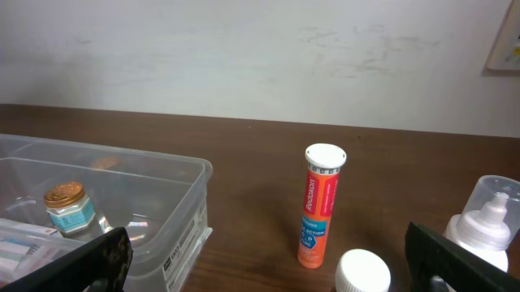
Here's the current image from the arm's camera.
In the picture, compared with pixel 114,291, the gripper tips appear higher.
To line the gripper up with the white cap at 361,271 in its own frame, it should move 60 millimeters to the right and 58 millimeters down.
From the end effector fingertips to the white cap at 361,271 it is 91 millimeters.
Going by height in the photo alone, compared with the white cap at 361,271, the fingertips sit higher.
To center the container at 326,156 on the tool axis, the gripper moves 56 millimeters to the right and 29 millimeters down.
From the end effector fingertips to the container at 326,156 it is 140 millimeters.
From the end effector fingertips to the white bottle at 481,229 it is 179 millimeters.
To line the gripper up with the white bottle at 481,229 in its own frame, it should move 155 millimeters to the right and 57 millimeters down.
